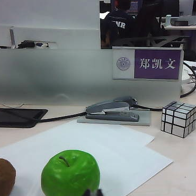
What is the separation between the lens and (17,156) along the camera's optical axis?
0.472m

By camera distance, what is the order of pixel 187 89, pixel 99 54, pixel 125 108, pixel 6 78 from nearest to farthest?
1. pixel 125 108
2. pixel 99 54
3. pixel 6 78
4. pixel 187 89

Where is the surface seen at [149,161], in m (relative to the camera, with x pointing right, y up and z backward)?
(0.095, -0.116, -0.437)

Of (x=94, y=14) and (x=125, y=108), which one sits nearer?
(x=125, y=108)

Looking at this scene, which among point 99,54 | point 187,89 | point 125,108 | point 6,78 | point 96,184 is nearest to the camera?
point 96,184

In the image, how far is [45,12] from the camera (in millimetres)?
791

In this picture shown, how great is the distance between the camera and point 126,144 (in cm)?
49.6

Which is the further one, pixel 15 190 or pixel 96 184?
pixel 15 190

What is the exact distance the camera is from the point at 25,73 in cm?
71.6

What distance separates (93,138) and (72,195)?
0.223 metres

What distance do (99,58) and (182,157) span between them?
0.343 metres

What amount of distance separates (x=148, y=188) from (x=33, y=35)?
0.645m

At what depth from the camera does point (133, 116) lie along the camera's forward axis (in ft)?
1.962

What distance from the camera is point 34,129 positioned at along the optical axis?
0.581 metres

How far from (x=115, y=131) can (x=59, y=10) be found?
0.447 meters

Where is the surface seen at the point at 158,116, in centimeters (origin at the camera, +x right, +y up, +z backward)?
(15.9, -4.8, -62.0)

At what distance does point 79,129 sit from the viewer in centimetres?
56.8

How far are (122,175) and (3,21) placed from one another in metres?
0.701

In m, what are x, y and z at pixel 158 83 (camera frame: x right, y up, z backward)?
(0.165, 0.039, -0.652)

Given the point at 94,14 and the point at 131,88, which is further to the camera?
the point at 94,14

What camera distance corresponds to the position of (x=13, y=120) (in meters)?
0.618

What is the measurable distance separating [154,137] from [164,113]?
0.187 feet

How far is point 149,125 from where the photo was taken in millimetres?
569
